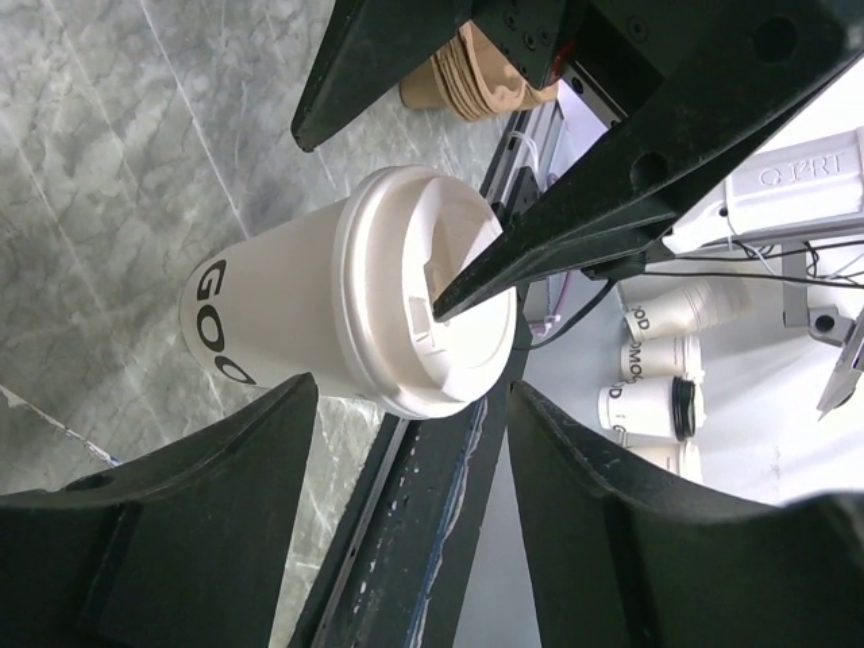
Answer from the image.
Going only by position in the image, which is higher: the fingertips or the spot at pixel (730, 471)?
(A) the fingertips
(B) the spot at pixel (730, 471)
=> (A)
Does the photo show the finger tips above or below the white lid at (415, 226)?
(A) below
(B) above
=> (A)
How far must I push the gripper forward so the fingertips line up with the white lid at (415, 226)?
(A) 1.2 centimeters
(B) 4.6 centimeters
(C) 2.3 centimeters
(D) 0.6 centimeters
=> (B)
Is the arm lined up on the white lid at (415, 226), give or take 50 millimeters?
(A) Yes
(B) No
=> (A)
